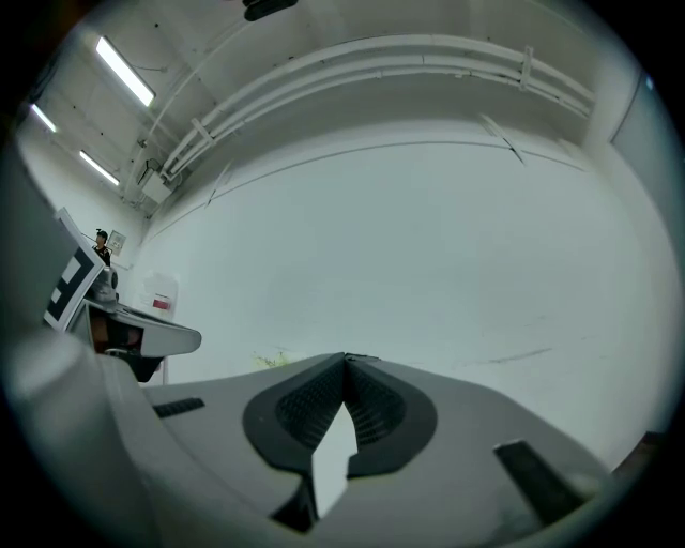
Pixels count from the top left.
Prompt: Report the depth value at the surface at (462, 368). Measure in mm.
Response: Maybe 396 mm.

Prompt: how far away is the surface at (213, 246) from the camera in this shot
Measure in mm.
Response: It's 992 mm away.

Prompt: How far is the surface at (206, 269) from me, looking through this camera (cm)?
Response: Roughly 93.0 cm from the viewpoint.

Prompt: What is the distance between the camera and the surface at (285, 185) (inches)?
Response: I'd say 38.6 in.

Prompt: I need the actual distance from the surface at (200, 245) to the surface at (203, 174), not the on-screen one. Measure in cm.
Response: Close to 184.4 cm.

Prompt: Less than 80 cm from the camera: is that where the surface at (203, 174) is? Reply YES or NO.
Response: NO.

